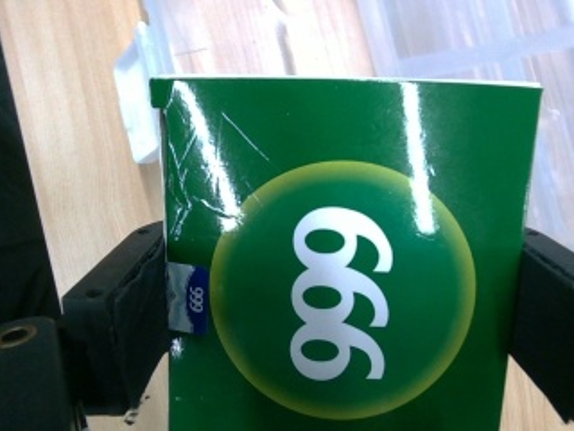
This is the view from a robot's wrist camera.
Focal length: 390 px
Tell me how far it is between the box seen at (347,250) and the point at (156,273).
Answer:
Roughly 3.9cm.
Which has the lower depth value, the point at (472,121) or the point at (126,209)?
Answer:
The point at (472,121).
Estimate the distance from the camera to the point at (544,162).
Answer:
Roughly 31.9cm.
